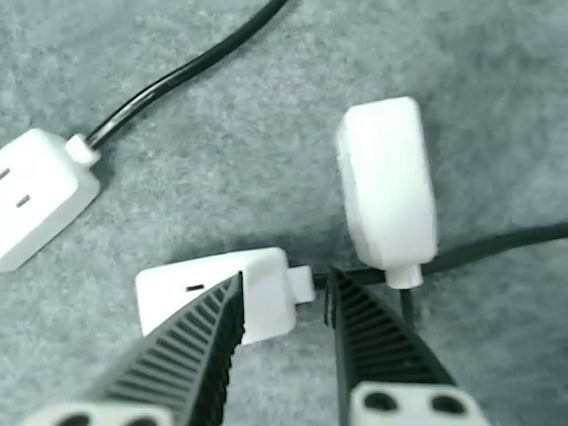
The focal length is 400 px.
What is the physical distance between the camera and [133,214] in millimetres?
151

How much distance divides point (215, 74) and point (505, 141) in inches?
4.23

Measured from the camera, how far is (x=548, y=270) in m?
0.140

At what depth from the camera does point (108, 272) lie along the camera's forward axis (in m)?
0.151

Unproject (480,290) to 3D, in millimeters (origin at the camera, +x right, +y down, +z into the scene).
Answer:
(70, 27, 141)

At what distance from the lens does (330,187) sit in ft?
0.478

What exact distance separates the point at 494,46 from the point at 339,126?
0.205ft

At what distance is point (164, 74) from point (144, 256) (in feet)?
0.226

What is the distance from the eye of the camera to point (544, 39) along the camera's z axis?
14.2cm

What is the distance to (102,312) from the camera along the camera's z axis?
151 millimetres

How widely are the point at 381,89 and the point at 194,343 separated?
0.353 ft

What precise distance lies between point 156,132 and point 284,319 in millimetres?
83

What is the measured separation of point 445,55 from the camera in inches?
5.68

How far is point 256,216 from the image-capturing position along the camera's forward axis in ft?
0.484

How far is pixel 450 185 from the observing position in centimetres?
14.3

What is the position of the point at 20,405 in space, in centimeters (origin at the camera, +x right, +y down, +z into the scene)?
(-9.9, 7.3, 15.1)

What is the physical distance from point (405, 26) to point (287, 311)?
4.33 inches

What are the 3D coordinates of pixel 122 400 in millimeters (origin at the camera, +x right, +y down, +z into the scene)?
(-30, 36, 77)
